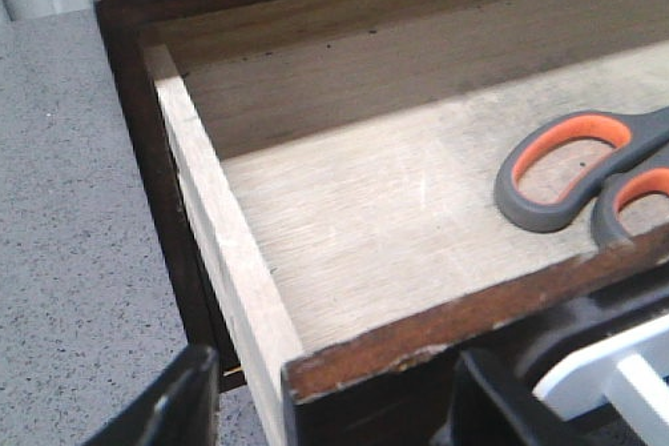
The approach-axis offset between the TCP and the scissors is 0.153m.
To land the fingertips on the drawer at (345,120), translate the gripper 0.007m right, 0.008m up and 0.179m forward.
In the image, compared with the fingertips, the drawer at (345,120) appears higher.
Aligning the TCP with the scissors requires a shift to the right.
